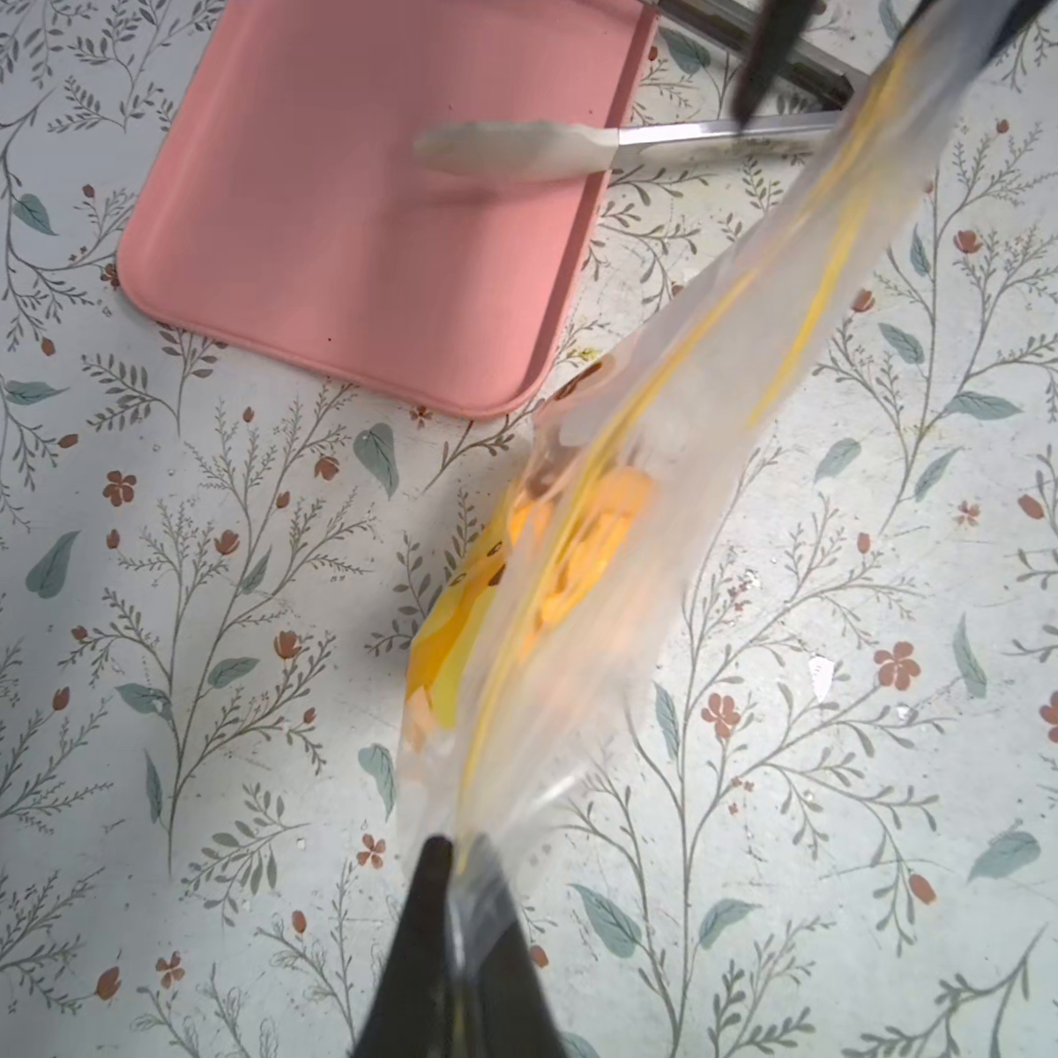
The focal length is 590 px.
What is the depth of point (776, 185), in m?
0.285
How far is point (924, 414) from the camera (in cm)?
25.9
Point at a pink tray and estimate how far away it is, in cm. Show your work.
Position in the image: (386, 273)
Endpoints: (186, 98), (592, 222)
Size in pixels = √((592 - 186)² + (222 - 98)²) = 425 px
Actual size ≈ 22.2 cm
Depth = focal length × actual size / size in pixels = 590 × 22.2 / 425 = 30.8 cm
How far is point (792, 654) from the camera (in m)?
0.246
